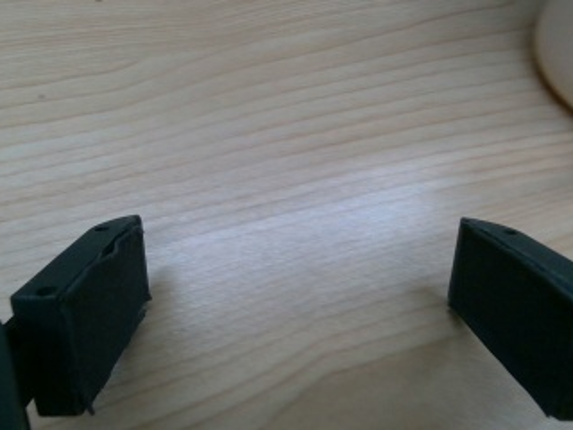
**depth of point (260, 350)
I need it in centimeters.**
9.6 cm

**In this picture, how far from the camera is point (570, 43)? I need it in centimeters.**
13.3 cm

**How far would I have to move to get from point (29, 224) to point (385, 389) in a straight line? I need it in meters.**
0.106 m

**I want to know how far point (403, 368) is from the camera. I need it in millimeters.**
97 mm

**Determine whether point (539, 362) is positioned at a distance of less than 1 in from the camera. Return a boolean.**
false

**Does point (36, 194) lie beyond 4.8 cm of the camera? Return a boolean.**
true

